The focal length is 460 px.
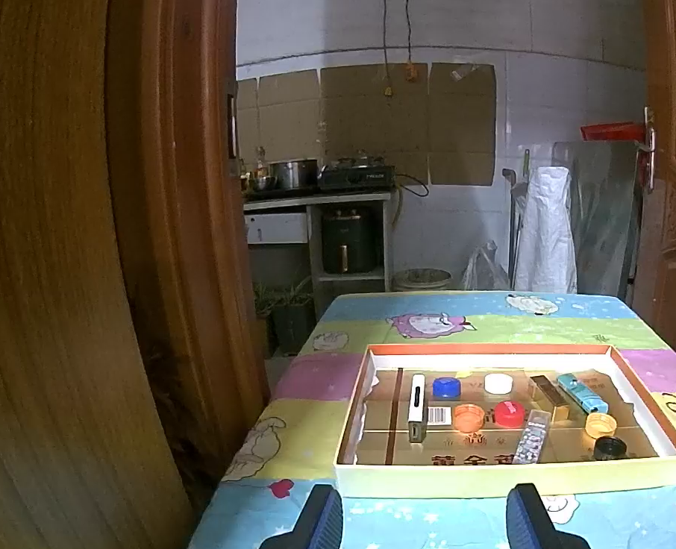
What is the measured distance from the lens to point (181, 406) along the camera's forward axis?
14.57 inches

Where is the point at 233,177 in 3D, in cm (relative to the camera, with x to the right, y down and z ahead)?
(-10.6, -9.9, 44.7)

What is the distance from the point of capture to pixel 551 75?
2.074 metres

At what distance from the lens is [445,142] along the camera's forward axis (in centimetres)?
226.1

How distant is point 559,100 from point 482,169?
1.892 feet

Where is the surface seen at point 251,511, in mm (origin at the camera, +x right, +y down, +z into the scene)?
(-75, 180, 322)

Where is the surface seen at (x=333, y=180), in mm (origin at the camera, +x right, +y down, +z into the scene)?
(-30, -398, 1923)

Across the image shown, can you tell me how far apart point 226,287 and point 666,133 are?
117.7 cm

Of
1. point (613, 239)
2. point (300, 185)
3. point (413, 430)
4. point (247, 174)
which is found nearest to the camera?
point (413, 430)

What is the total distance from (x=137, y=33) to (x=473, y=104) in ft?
7.123

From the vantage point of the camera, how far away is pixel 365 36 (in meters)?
2.191

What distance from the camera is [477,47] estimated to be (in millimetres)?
2111

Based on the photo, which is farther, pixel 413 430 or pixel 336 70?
pixel 336 70

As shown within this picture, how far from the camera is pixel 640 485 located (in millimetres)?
280

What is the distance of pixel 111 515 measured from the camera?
0.237 m

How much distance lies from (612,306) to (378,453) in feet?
1.868

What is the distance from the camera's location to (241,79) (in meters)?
2.354

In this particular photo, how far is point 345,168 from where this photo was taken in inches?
75.26

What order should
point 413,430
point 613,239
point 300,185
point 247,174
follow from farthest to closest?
point 247,174
point 300,185
point 613,239
point 413,430

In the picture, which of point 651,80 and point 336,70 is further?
point 336,70

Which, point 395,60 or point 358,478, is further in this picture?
point 395,60

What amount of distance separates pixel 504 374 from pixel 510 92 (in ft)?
6.830

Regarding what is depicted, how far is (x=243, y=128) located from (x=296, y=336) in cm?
117.9
